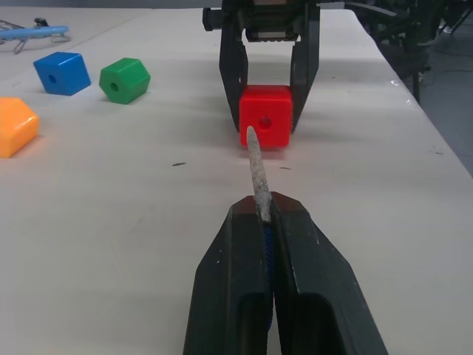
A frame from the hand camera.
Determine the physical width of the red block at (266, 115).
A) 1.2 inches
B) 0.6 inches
A
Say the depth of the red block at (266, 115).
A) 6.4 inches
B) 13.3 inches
A
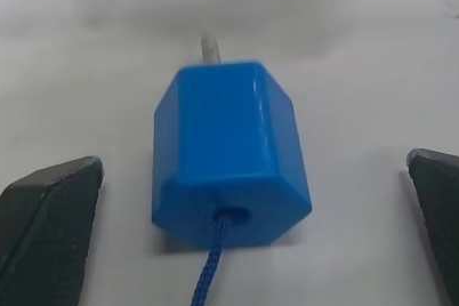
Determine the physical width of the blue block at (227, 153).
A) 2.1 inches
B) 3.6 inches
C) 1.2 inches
C
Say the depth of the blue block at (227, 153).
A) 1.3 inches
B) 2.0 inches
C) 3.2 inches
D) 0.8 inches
C
